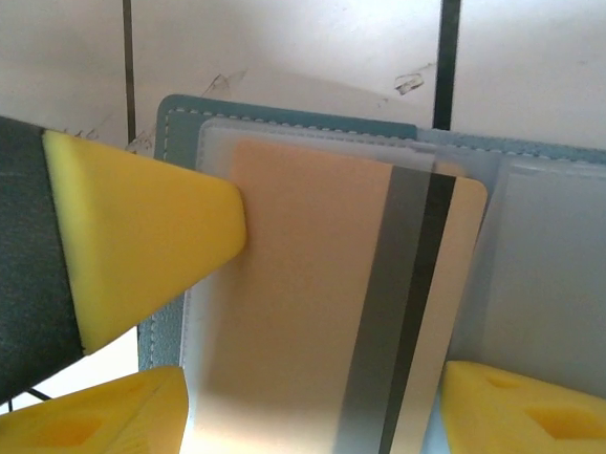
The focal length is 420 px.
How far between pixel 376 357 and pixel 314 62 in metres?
0.073

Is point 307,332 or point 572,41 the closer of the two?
point 572,41

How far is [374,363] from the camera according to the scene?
0.313ft

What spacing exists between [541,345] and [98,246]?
87mm

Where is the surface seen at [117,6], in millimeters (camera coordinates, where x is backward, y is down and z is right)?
(-133, -71, -60)

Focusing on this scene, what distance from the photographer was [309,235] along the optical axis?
3.68 inches

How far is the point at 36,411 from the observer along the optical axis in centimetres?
6.9

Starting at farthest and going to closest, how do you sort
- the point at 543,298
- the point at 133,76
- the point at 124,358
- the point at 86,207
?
the point at 124,358 → the point at 133,76 → the point at 543,298 → the point at 86,207

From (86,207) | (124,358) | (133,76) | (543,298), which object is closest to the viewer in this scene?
(86,207)

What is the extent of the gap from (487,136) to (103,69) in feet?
0.407

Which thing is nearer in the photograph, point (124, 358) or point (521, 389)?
point (521, 389)

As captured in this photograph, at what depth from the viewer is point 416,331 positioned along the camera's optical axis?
9.1cm

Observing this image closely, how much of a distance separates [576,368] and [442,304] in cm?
2.9

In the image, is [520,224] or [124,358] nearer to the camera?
[520,224]

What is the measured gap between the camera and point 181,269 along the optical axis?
77mm

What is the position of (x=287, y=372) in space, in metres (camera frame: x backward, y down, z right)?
(-0.102, 0.036, -0.004)

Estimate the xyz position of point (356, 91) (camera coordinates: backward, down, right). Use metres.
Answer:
(-0.099, -0.032, 0.013)

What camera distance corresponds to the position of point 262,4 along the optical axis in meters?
0.108

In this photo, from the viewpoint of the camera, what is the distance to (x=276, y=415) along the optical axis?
106 mm

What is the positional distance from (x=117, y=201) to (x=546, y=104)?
0.267ft

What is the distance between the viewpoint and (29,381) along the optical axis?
0.201ft

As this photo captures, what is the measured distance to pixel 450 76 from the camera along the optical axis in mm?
88

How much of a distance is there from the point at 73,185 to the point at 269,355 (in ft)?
0.203
